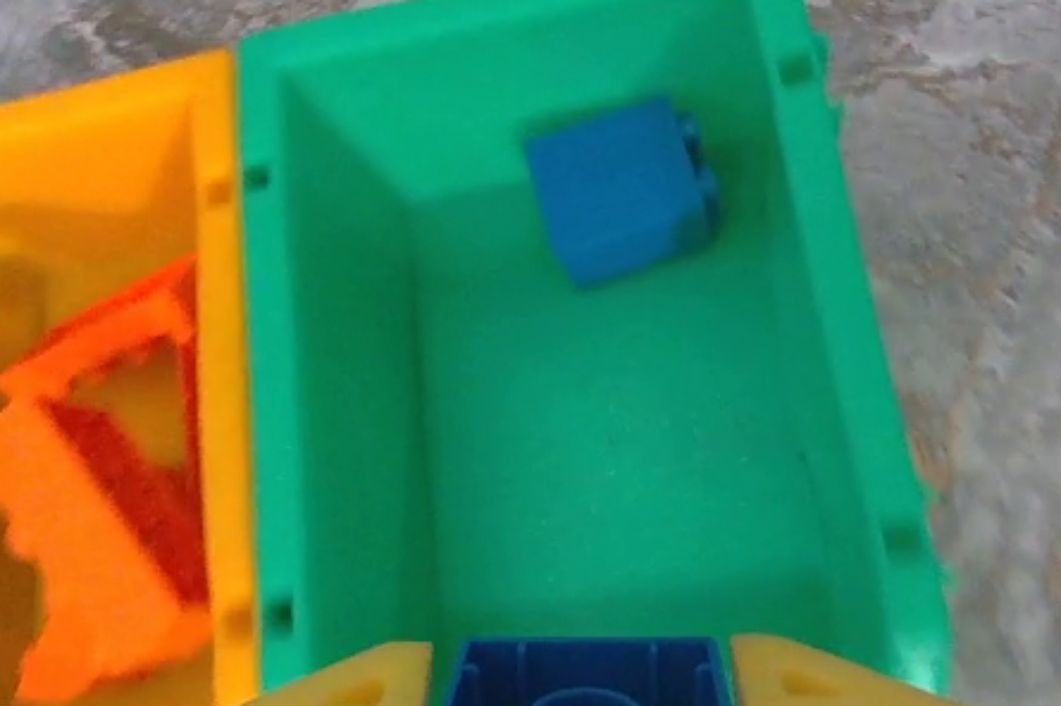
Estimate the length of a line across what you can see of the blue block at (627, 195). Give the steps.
Actual span ≈ 4.0 cm
Opposite edges: (600, 115), (650, 264)
Apparent span = sqrt((650 - 600)^2 + (264 - 115)^2) = 157 px
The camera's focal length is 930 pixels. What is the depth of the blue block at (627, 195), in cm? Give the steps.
Distance = focal length * actual span / apparent span = 930 * 4.0 / 157 = 23.7 cm
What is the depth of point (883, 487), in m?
0.157
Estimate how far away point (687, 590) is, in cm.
23.2
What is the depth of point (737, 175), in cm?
24.6
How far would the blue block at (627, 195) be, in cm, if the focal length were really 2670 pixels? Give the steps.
Distance = focal length * actual span / apparent span = 2670 * 4.0 / 157 = 68.0 cm
